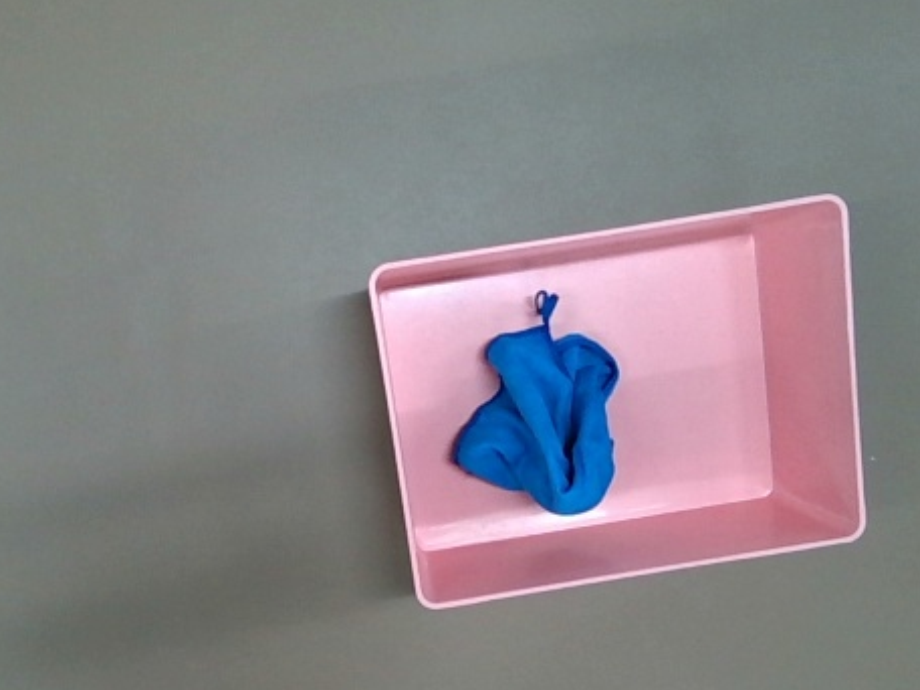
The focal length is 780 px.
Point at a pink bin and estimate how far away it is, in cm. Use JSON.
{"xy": [721, 311], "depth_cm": 61.4}
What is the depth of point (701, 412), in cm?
62.7
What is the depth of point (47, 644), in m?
0.655
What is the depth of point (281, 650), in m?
0.658
